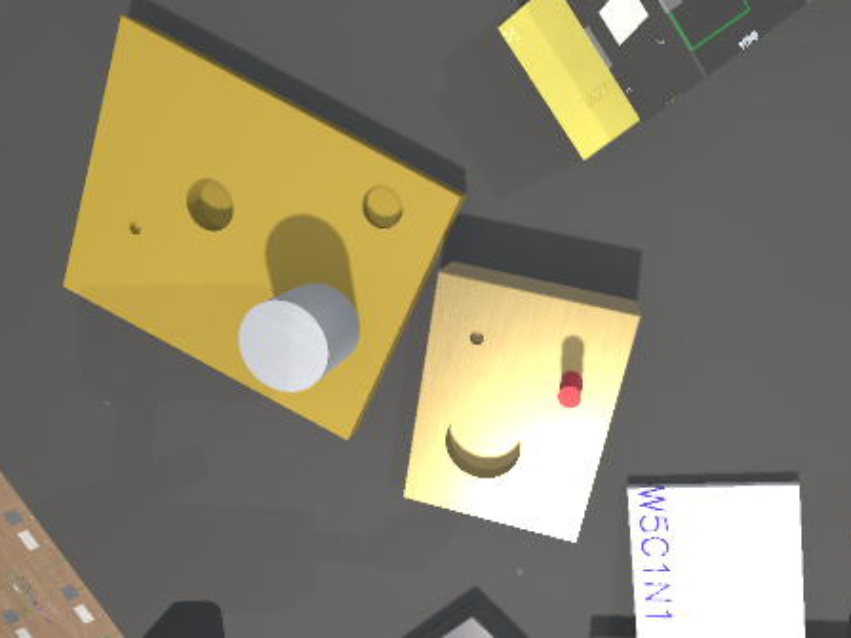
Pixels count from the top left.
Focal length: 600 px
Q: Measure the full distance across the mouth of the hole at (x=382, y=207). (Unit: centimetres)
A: 1.7 cm
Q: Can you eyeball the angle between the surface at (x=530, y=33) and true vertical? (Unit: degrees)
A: 90 degrees
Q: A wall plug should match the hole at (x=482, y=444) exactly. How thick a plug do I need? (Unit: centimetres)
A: 3.2 cm
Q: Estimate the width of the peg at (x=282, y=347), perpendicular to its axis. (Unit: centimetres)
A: 3.7 cm
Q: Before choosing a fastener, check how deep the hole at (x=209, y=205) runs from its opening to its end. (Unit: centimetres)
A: 1.0 cm
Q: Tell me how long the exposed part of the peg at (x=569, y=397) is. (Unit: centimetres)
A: 1.7 cm
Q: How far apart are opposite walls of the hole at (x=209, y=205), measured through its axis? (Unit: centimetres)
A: 2.2 cm
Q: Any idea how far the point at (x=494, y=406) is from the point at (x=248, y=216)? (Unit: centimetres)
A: 12.9 cm
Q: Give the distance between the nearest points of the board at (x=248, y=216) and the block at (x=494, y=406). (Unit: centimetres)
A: 0.6 cm
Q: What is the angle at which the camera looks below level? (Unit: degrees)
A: 69 degrees
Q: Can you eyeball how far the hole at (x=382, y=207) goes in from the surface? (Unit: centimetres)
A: 0.5 cm
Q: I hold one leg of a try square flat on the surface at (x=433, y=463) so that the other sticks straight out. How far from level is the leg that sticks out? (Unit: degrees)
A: 90 degrees
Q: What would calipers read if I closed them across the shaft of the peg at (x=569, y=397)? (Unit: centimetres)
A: 0.9 cm
